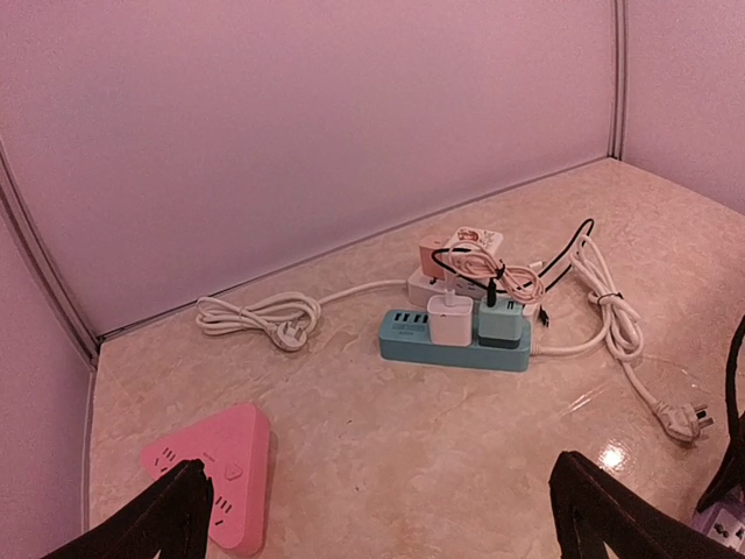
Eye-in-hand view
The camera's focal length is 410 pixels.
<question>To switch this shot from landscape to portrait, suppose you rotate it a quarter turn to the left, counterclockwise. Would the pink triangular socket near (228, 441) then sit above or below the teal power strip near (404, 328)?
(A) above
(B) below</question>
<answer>(B) below</answer>
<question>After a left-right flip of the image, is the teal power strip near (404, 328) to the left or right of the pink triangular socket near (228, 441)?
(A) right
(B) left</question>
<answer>(B) left</answer>
